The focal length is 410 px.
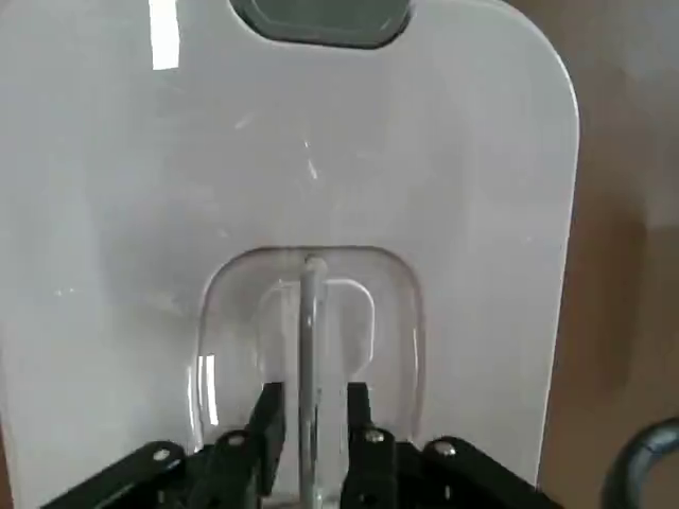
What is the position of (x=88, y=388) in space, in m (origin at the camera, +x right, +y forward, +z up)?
(-0.095, 0.153, -0.050)

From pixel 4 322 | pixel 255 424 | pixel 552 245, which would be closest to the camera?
pixel 255 424

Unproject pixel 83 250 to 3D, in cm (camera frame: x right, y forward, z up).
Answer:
(-9.1, 14.4, 0.2)

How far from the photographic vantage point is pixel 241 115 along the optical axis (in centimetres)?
14.7

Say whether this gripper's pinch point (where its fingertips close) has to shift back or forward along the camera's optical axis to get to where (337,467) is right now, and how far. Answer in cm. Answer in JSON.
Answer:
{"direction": "forward", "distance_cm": 3.5}

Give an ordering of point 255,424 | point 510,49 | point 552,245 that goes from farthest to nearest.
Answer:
point 552,245
point 510,49
point 255,424

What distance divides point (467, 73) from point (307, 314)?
0.116m

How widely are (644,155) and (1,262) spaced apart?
0.458 metres

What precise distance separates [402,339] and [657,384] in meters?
0.393

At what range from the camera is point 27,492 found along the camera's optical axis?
157mm

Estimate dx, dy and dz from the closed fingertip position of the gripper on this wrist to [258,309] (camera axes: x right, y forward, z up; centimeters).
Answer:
(-2.5, 0.9, 3.3)

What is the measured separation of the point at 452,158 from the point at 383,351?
0.293 ft

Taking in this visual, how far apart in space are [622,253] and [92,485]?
1.425 ft

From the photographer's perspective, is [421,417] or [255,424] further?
[421,417]

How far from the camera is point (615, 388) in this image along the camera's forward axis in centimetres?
41.2

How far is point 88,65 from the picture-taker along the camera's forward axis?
13.3 cm

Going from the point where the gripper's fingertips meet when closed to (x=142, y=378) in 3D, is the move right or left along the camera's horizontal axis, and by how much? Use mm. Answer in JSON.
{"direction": "left", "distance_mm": 68}

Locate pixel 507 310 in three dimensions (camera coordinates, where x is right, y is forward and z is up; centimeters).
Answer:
(7.9, 19.4, -2.6)

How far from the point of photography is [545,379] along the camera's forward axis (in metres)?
0.213

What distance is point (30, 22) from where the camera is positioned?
0.129 metres

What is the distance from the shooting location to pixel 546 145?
0.181m

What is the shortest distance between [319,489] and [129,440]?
0.087 m

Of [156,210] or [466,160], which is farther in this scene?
[466,160]

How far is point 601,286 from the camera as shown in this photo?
1.258 ft

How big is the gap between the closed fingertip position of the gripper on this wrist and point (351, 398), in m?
0.025

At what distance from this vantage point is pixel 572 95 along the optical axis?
17.8 centimetres

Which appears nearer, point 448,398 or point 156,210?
point 156,210
